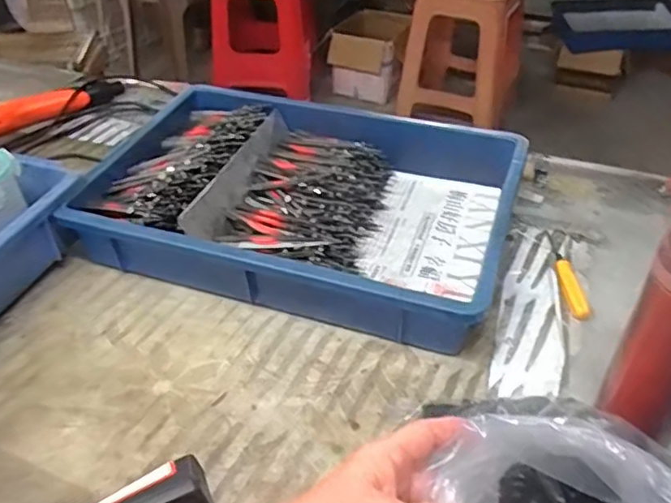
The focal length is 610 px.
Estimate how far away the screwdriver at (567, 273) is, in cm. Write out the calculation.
Opposite edges: (562, 233), (587, 320)
Physical span parallel to the image plane ≈ 9.1 cm
Span in the image = √((587 − 562)² + (320 − 233)²) = 91 px
Distance = focal length × physical span / span in the image = 610 × 9.1 / 91 = 61.0 cm
